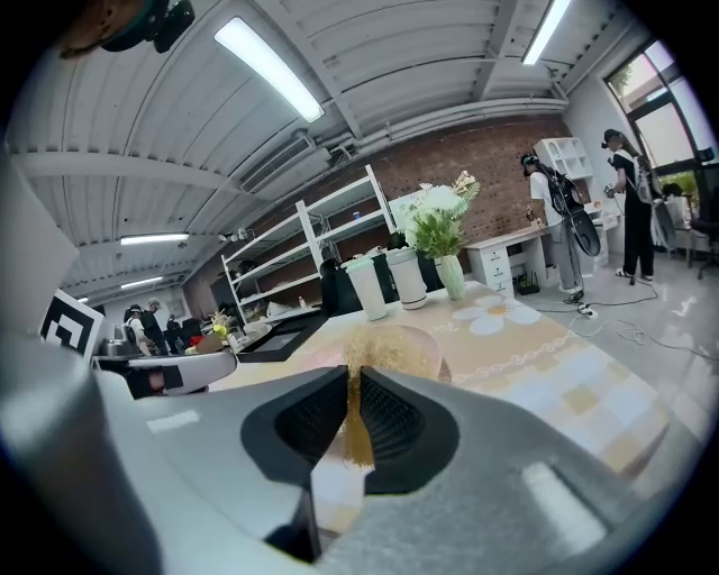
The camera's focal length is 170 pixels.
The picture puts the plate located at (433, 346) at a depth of 22.8 centimeters.
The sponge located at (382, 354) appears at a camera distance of 10.7 centimeters.
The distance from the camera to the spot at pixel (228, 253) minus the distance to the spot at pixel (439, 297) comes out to 270.7 centimeters.
